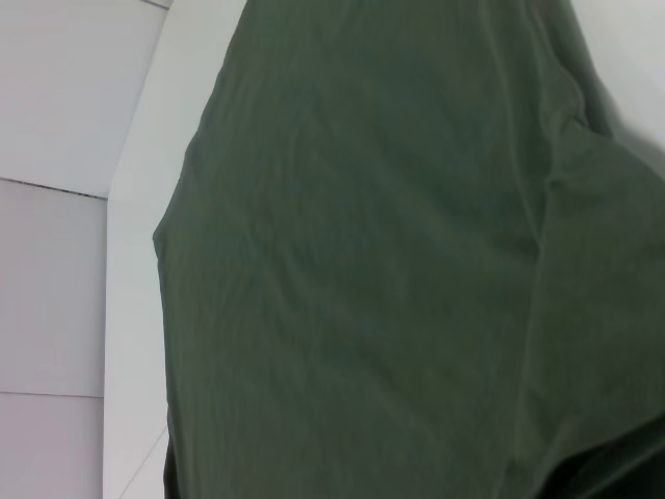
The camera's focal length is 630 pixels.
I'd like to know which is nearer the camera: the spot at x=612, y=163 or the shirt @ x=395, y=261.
spot at x=612, y=163
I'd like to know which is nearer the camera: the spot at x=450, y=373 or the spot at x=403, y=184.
spot at x=450, y=373
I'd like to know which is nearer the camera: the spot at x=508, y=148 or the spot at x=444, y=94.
spot at x=508, y=148
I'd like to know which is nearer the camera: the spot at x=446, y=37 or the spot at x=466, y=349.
spot at x=466, y=349
